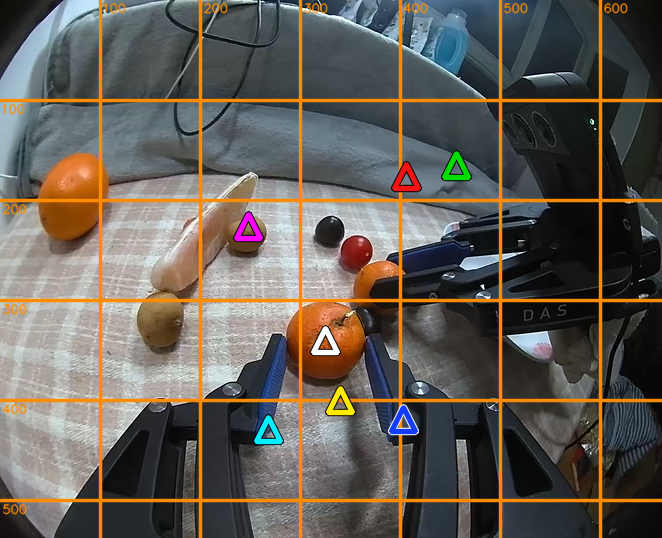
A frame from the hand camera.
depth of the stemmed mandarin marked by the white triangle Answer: 11.3 cm
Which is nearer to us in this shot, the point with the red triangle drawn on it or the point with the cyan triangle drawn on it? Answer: the point with the cyan triangle drawn on it
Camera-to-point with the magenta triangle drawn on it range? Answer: 16.0 cm
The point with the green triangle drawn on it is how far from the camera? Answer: 32.8 cm
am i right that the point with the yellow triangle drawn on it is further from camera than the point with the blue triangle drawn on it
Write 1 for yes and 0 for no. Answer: 1
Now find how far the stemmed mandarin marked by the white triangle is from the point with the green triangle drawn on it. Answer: 35.3 cm
